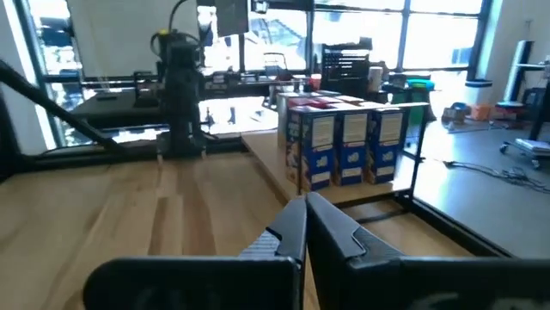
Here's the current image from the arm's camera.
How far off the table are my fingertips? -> 19.7 cm
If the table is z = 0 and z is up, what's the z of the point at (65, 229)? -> 0.0 cm
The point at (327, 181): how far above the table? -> 5.5 cm
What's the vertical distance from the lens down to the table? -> 25.3 cm
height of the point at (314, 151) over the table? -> 11.1 cm
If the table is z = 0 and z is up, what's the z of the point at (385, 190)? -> 4.4 cm
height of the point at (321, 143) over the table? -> 12.2 cm
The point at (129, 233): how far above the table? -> 0.0 cm
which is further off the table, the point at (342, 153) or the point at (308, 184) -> The point at (342, 153)
